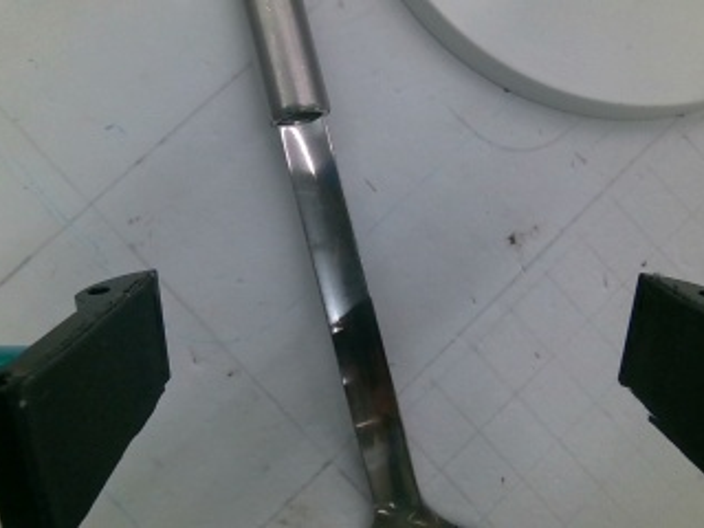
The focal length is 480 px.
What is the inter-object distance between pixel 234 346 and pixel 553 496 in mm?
130

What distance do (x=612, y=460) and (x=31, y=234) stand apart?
23.0 cm

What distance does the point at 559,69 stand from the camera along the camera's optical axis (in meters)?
0.17

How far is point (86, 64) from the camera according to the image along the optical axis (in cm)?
17.4

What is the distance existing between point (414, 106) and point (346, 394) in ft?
0.36

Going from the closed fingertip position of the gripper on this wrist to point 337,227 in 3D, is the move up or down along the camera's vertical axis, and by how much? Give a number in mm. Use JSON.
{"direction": "up", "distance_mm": 21}

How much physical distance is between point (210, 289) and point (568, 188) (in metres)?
0.14

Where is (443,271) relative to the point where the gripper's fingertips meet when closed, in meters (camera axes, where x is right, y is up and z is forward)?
(0.026, 0.005, 0.065)

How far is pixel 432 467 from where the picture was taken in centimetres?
17.5

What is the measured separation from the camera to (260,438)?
0.17 meters

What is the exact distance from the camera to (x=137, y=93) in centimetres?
17.5

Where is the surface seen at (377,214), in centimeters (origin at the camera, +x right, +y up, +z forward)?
(0.9, 1.8, 17.8)

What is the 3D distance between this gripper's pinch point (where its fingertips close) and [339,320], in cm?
6.1

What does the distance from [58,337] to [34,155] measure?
0.13 m

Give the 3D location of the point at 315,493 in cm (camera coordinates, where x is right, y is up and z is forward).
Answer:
(-1.3, -8.3, 17.2)

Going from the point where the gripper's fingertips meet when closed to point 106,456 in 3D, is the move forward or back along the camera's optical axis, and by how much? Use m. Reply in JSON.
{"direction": "back", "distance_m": 0.038}

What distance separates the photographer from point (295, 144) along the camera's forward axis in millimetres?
175

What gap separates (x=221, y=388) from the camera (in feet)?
0.56

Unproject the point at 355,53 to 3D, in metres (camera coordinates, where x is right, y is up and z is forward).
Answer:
(0.001, 0.080, 0.181)

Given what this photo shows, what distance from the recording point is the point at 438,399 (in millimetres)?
176

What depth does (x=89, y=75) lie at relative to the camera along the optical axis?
0.17m

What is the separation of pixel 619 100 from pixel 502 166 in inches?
1.84
